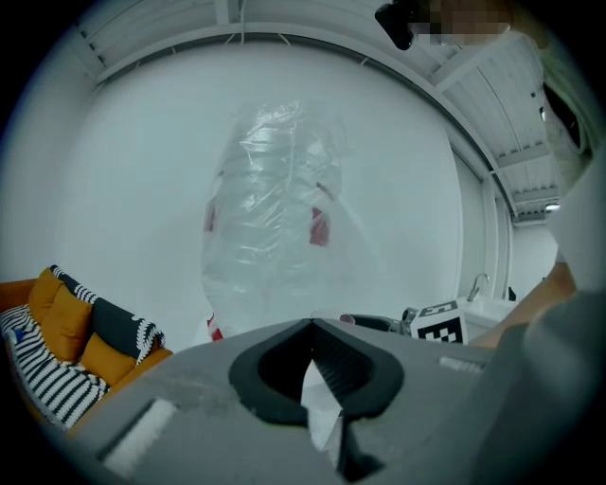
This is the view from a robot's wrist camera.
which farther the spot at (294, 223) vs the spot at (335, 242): The spot at (335, 242)
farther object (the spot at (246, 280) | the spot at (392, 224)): The spot at (392, 224)
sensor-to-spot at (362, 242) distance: 616 mm
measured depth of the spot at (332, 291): 583 mm
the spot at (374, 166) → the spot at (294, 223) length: 697 mm
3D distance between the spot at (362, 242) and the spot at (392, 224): 215 mm
